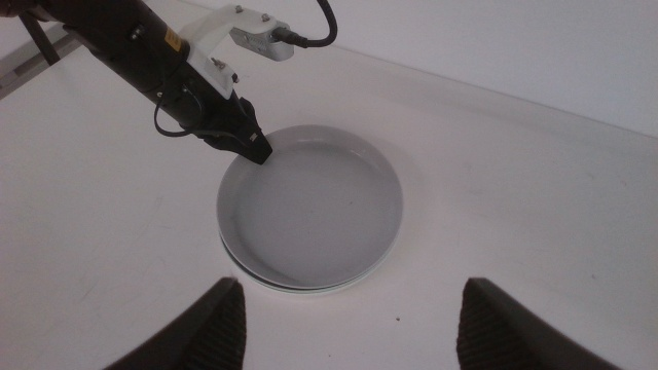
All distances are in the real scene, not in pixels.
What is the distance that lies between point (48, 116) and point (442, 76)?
542 millimetres

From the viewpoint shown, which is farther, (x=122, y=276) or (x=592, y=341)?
(x=122, y=276)

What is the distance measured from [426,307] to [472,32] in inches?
13.74

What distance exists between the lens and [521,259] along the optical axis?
1.510 ft

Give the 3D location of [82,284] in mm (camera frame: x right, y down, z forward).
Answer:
(-251, 102, 475)

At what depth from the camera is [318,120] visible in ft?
1.993

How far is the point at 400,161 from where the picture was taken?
21.76 inches

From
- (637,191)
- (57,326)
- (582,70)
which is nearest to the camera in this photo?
(57,326)

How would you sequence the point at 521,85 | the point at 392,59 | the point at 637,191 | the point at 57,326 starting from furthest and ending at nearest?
1. the point at 392,59
2. the point at 521,85
3. the point at 637,191
4. the point at 57,326

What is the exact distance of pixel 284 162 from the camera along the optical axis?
1.776 ft

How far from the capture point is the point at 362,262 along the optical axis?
1.504 feet

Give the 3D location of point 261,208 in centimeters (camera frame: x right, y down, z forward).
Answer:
(-7.4, 2.6, 50.9)

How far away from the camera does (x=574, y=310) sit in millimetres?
424

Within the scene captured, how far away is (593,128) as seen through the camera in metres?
0.564

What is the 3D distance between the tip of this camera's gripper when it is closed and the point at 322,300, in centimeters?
33.9

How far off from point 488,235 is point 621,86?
0.240 metres

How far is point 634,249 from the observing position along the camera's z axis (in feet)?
1.504

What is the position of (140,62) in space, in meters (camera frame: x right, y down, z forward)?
(-0.147, -0.095, 0.363)

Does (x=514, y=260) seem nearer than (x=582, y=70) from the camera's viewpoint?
Yes

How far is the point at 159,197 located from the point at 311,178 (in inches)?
6.91

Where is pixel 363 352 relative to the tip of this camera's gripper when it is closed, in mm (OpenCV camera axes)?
(24, 117, 295)

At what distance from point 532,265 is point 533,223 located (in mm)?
51

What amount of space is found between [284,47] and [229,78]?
59 millimetres

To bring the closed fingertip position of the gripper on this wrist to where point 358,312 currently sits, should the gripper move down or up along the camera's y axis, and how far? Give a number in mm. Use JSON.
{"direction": "down", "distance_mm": 90}

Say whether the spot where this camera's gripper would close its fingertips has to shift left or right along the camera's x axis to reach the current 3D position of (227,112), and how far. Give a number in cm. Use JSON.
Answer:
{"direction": "left", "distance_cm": 10.3}

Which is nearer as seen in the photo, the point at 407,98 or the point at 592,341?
the point at 592,341

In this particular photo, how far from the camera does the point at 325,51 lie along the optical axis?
70.3 centimetres
